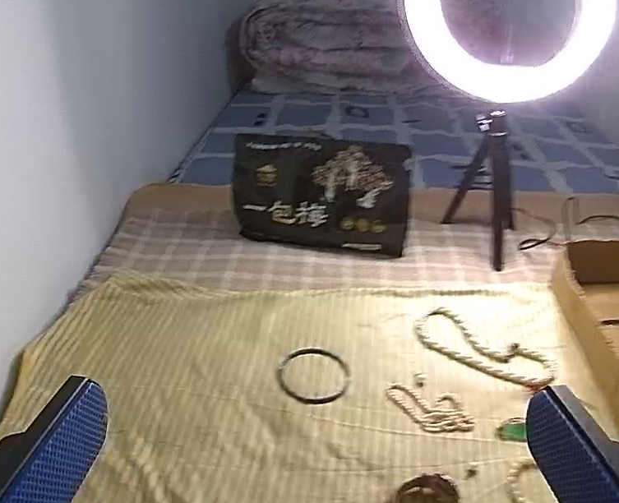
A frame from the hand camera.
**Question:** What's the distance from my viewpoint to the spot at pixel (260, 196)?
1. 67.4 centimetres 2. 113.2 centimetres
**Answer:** 1

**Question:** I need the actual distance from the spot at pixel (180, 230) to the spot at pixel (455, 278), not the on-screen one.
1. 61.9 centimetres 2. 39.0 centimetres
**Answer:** 2

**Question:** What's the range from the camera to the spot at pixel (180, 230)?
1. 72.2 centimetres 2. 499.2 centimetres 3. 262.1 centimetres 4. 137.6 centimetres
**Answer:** 1

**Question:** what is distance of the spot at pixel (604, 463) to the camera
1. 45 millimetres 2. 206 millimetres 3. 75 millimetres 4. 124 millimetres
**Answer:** 3

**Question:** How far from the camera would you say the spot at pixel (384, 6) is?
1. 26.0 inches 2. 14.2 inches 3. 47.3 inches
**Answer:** 3

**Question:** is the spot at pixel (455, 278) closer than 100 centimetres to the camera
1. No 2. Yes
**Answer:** 2

